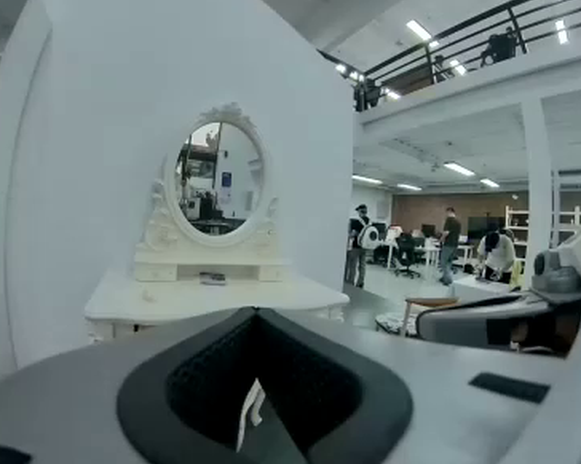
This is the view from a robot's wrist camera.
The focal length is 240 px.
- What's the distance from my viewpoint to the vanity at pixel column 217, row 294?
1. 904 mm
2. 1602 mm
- 1.
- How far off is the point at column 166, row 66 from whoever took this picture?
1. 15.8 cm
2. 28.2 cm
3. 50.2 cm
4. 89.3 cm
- 4.
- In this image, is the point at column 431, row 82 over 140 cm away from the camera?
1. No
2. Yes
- 2.
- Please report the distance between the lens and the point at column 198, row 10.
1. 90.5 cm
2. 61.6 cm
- 1.
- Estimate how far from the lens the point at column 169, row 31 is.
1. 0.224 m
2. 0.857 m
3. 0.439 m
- 2.
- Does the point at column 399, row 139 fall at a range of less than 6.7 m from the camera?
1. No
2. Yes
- 2.
